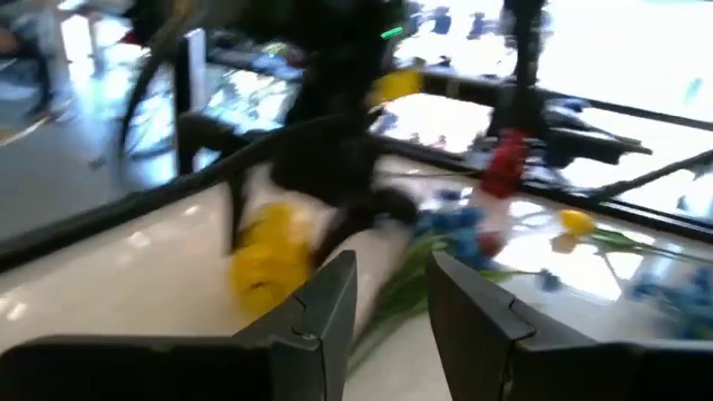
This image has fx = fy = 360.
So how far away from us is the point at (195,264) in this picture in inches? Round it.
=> 14
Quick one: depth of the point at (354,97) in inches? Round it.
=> 10
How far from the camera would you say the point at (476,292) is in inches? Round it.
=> 3
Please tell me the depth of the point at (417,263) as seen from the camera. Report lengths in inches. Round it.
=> 14
